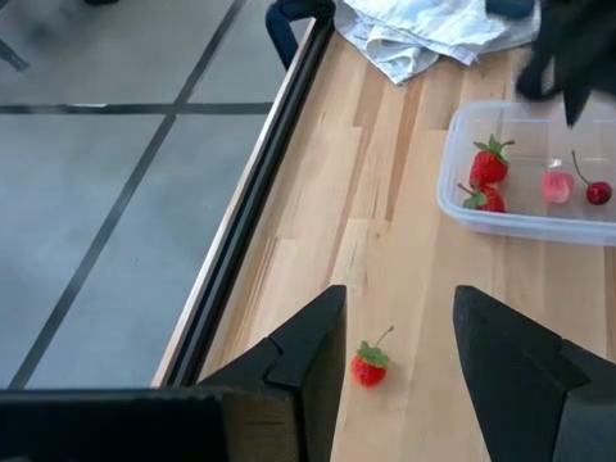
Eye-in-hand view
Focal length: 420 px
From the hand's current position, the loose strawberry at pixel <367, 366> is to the left.
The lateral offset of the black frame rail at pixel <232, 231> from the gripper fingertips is one hundred forty-nine millimetres to the left.
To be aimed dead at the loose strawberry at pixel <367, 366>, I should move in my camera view down.
